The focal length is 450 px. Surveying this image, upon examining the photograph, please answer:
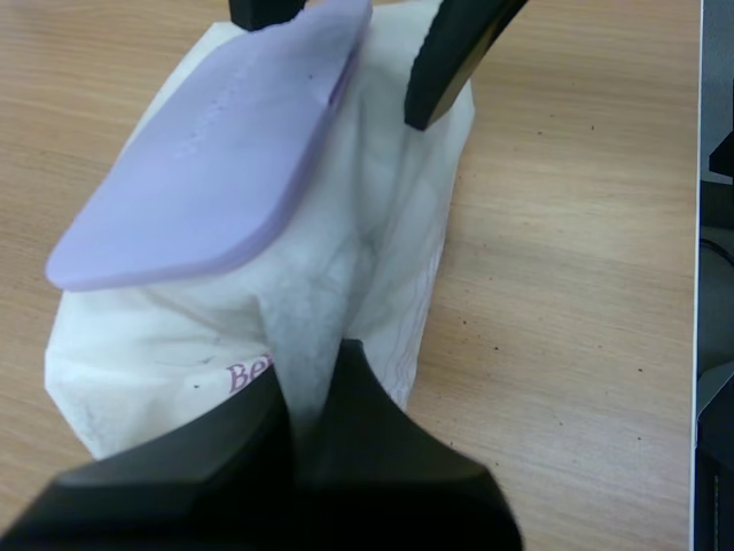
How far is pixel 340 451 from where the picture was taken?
0.065 metres

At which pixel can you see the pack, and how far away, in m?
(286, 333), 0.095 m

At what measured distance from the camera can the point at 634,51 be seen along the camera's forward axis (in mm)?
239

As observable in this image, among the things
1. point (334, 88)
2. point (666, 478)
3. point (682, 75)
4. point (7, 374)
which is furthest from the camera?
point (682, 75)

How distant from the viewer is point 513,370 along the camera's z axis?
0.566 feet

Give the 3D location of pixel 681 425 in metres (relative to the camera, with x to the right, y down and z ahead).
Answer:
(0.111, 0.055, 0.159)

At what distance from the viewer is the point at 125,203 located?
0.108 metres

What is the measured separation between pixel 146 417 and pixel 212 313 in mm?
42

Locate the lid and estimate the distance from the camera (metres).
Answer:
(212,160), 0.106 metres

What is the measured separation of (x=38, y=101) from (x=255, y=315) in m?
0.269

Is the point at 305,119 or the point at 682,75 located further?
the point at 682,75

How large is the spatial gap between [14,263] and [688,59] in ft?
1.177

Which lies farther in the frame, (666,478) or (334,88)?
(666,478)

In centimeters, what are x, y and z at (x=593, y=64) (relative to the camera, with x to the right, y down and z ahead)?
(11.8, -11.3, 23.8)

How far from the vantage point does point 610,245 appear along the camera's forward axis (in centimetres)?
19.2

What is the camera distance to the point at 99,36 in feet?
0.950

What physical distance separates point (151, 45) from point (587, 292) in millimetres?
293

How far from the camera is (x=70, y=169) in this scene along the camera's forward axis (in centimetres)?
24.0

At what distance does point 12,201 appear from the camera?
0.233 m

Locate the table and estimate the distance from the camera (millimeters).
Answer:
(574, 229), 196 millimeters
